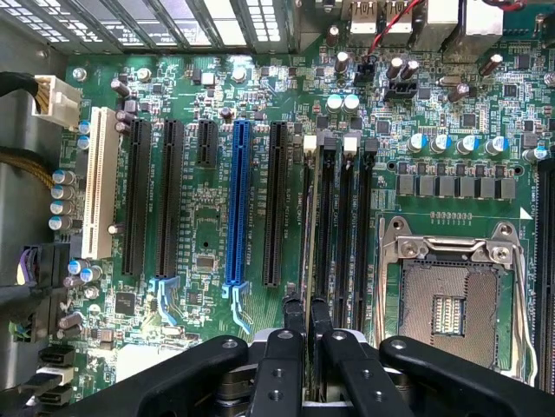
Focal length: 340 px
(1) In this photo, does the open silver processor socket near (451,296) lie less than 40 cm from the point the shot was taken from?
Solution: Yes.
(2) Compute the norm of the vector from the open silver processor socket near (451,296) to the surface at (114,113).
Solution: Best guess: 21.4 cm.
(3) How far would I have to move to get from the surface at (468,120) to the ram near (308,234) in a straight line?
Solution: Looks like 10.8 cm.
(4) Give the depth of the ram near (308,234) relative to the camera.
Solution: I'd say 18.8 cm.
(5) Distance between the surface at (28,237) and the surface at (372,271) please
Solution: 19.6 cm
